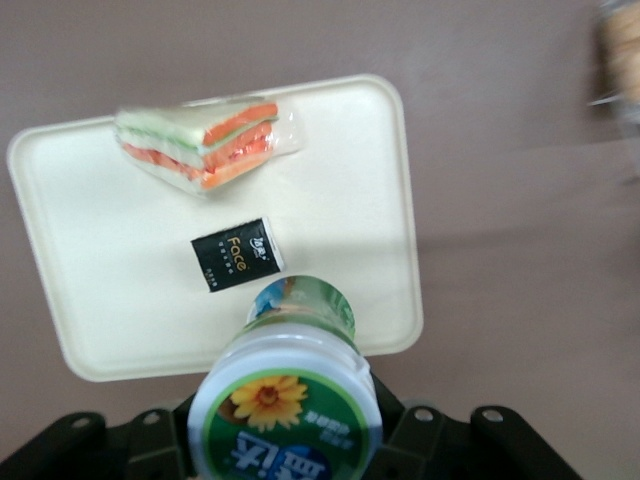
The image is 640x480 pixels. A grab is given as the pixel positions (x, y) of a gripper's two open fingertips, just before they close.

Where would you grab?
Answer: [[208, 223], [281, 278]]

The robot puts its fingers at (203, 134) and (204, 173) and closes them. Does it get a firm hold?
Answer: No

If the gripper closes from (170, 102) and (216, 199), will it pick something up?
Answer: Yes

